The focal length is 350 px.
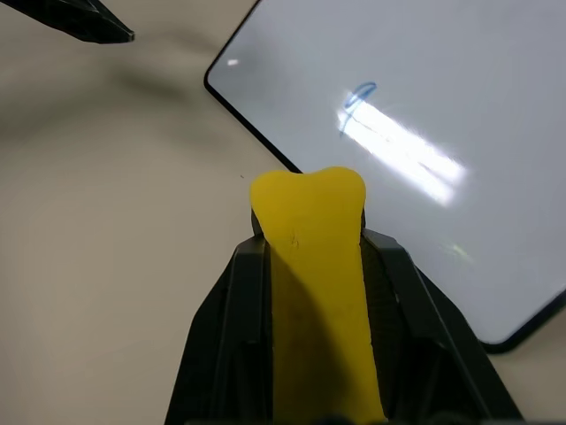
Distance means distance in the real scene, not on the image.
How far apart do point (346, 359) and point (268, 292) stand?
0.93 inches

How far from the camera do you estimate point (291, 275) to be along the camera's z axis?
89mm

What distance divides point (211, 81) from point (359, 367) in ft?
0.770

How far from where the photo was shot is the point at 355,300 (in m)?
0.086

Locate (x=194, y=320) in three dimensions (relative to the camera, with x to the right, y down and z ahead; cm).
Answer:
(-1.6, 2.1, 6.7)

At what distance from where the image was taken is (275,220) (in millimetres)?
96

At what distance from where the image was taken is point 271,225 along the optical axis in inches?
3.77

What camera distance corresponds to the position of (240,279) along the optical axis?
0.075 m

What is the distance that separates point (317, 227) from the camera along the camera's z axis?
0.095 m

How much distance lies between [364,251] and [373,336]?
0.070 ft

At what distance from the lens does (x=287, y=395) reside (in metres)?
0.078

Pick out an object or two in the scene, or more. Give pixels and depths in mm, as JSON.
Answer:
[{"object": "yellow eraser", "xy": [314, 266], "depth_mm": 90}]

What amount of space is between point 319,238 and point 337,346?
1.08 inches

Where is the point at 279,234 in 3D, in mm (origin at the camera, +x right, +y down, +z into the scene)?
(0, 6, 95)

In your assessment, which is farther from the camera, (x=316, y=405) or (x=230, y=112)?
(x=230, y=112)

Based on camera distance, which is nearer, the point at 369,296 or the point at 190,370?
the point at 190,370

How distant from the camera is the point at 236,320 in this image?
6.5 centimetres

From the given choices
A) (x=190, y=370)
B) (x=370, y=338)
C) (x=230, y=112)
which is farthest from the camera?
(x=230, y=112)
